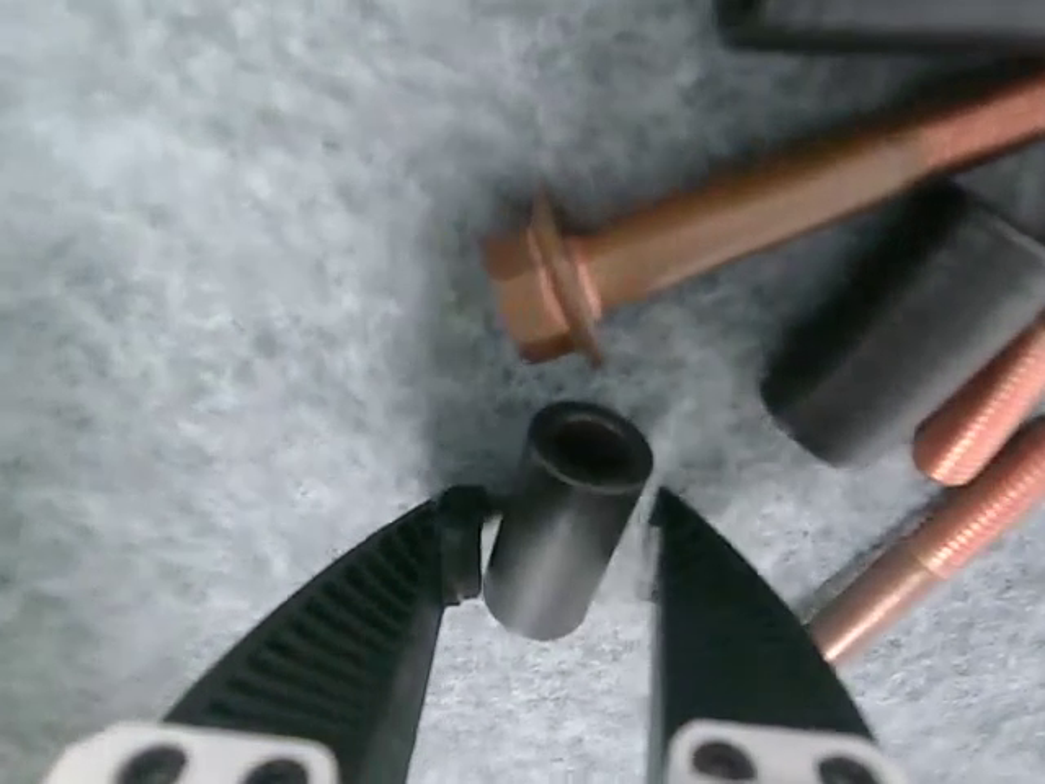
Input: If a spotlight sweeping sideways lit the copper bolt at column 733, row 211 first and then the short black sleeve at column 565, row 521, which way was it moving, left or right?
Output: left
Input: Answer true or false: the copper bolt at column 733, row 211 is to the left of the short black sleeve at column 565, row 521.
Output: false
